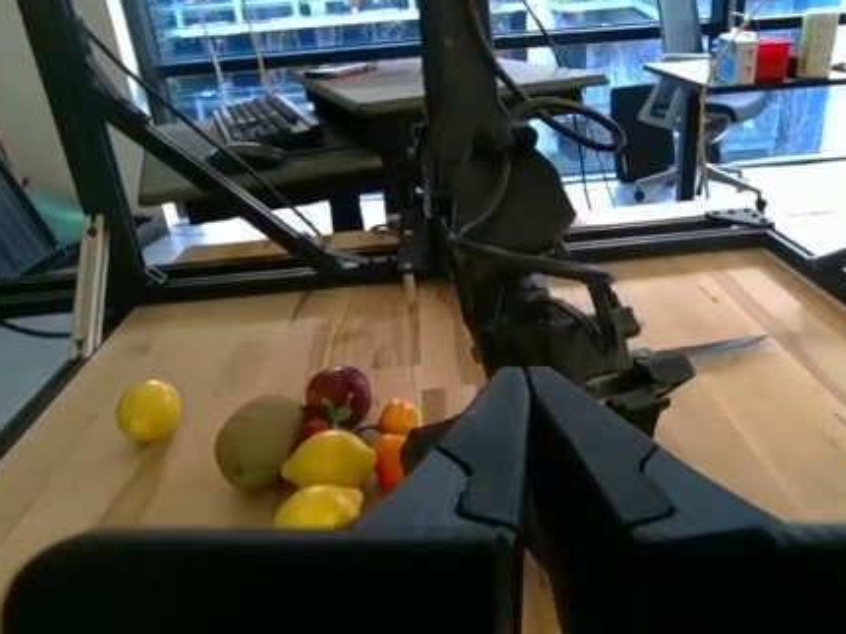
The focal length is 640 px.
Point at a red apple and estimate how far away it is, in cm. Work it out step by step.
Location: (339, 394)
Endpoints: (305, 397), (370, 397)
Span in pixels = 370 - 305 = 65 px
Physical span: about 4.6 cm
Distance = focal length * physical span / span in pixels = 640 * 4.6 / 65 = 45.3 cm
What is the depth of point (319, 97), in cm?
118.5
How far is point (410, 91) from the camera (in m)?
1.021
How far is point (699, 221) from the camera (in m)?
0.787
